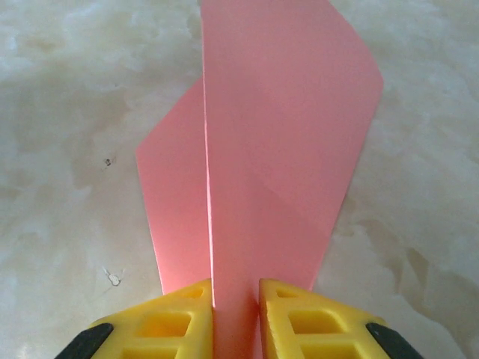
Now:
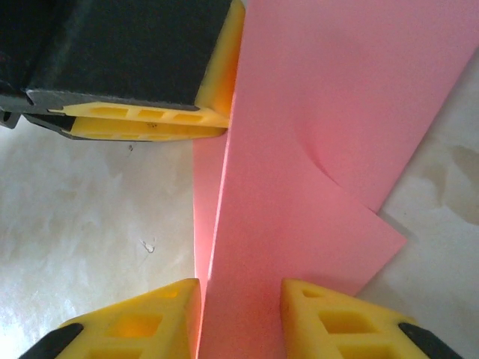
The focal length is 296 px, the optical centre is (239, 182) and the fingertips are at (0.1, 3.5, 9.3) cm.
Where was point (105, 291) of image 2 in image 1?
[41, 323]
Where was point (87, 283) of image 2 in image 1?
[14, 309]
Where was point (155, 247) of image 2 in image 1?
[121, 280]
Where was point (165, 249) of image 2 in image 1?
[135, 285]
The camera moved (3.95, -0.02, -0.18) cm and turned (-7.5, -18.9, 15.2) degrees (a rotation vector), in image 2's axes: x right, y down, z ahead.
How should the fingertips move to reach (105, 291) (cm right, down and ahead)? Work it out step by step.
Same point in image 1: (41, 323)
Lens distortion: small
Without the rotation = (41, 323) rotated by (7.5, 18.9, -15.2) degrees = (196, 291)
Parallax in x = 196 - 105 = 91 px
Pixels from centre = 196 - 239 = -43 px
Depth = (focal length · move right - pixels from centre · move ahead) / parallax = (296 · 3.95 - (-43) · (-0.18)) / 91 = (1169.2 - 7.74) / 91 = 1161.46 / 91 = 12.8 cm
Right of the camera = (x - centre x) · depth / focal length = (105 - 239) · 12.8 / 296 = -5.8 cm
Down from the camera = (y - centre y) · depth / focal length = (291 - 182) · 12.8 / 296 = 4.7 cm
From the fingertips = (right, down, depth) - fingertips = (-5.8, 4.7, 12.8) - (0.1, 3.5, 9.3) = (-5.9, 1.2, 3.5) cm
Between the fingers? no
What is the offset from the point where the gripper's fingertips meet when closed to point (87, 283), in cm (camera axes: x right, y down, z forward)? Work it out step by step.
Same point in image 1: (14, 309)
Lens distortion: small
Without the rotation = (14, 309) rotated by (7.5, 18.9, -15.2) degrees = (174, 283)
Parallax in x = 174 - 87 = 87 px
Pixels from centre = 174 - 239 = -65 px
Depth = (focal length · move right - pixels from centre · move ahead) / parallax = (296 · 3.95 - (-65) · (-0.18)) / 87 = (1169.2 - 11.7) / 87 = 1157.5 / 87 = 13.3 cm
Right of the camera = (x - centre x) · depth / focal length = (87 - 239) · 13.3 / 296 = -6.8 cm
Down from the camera = (y - centre y) · depth / focal length = (283 - 182) · 13.3 / 296 = 4.5 cm
From the fingertips = (right, down, depth) - fingertips = (-6.8, 4.5, 13.3) - (0.1, 3.5, 9.3) = (-6.9, 1.0, 4.0) cm
Between the fingers? no
